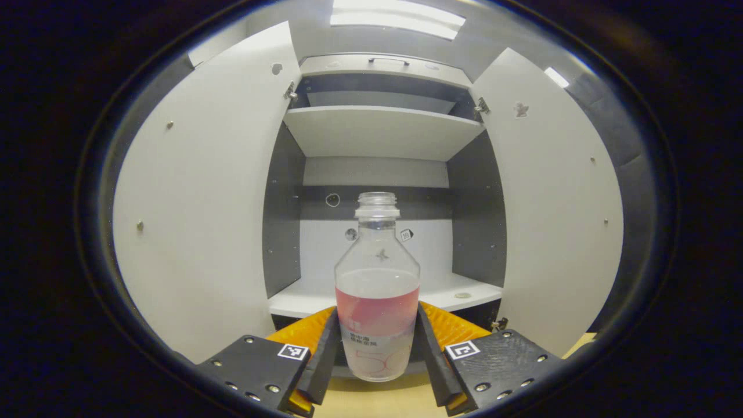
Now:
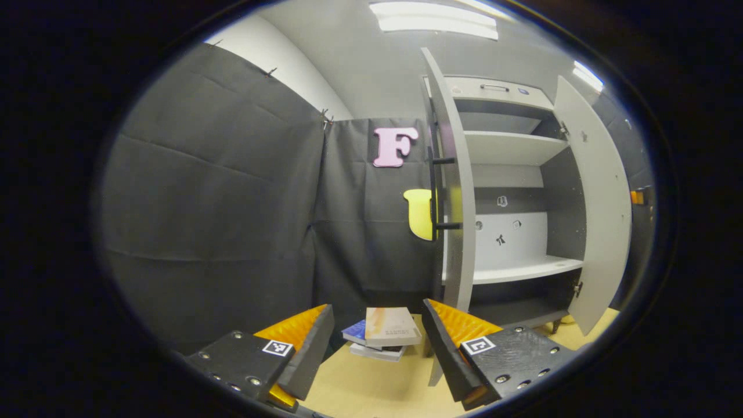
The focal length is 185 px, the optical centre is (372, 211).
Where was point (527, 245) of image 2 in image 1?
[423, 262]
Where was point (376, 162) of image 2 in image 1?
hidden
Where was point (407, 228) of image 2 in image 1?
hidden
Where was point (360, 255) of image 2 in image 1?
hidden
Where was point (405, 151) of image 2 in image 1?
hidden
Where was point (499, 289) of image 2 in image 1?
hidden
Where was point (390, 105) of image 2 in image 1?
hidden
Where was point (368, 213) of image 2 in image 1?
hidden
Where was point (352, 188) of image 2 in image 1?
hidden
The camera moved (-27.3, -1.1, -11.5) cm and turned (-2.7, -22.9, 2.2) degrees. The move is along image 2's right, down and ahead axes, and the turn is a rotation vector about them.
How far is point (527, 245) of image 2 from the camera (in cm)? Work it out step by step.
Same point in image 1: (423, 262)
Lens distortion: too large to triangulate
Estimated depth ~ 57.2 cm
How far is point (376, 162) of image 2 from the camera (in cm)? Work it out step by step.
Same point in image 1: hidden, so can't triangulate
Estimated depth ~ 110.7 cm
